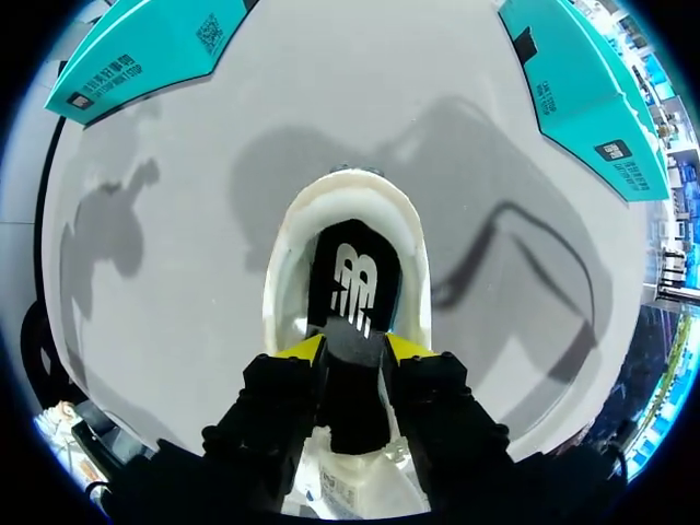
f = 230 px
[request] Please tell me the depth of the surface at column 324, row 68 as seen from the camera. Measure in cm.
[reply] Close to 17.5 centimeters.
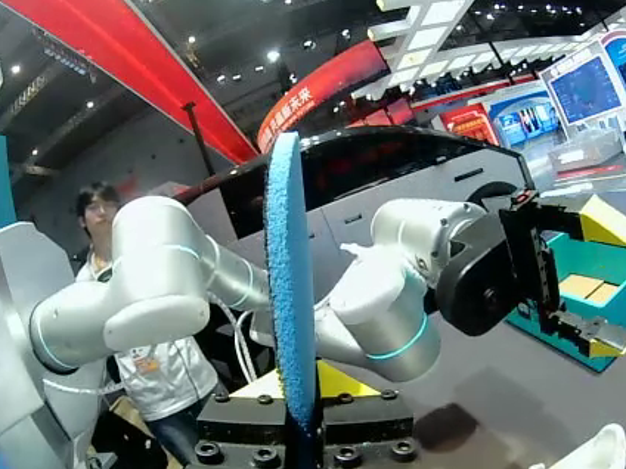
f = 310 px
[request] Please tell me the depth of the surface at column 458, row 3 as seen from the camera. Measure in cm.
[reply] Close to 495.1 centimeters.
